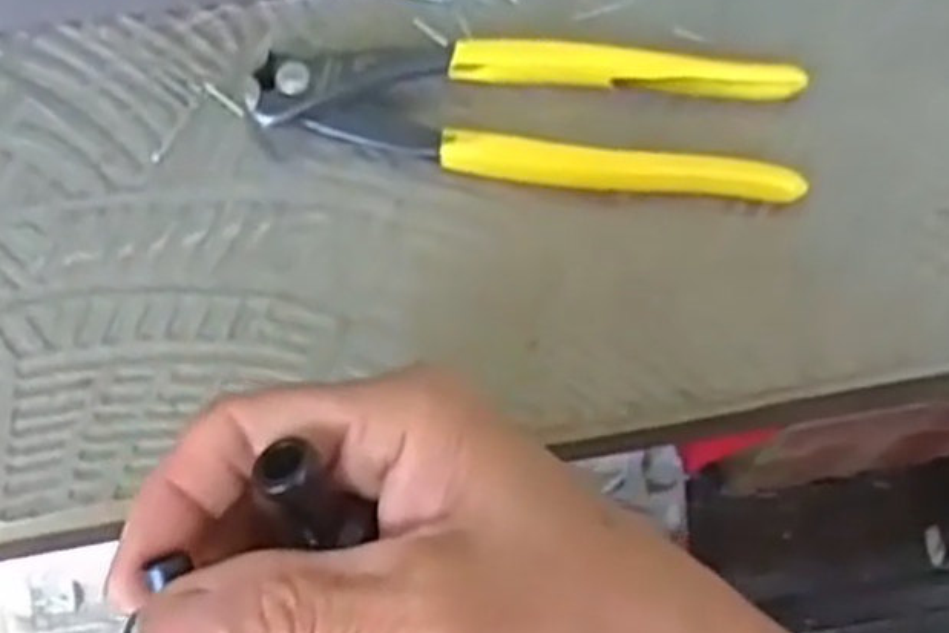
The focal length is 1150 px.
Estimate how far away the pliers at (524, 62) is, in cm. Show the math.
Edges: (245, 115), (790, 168)
Physical size parallel to the image plane ≈ 16.6 cm
Size in pixels = √((790 - 245)² + (168 - 115)²) = 548 px
Distance = focal length × physical size / size in pixels = 1150 × 16.6 / 548 = 34.8 cm
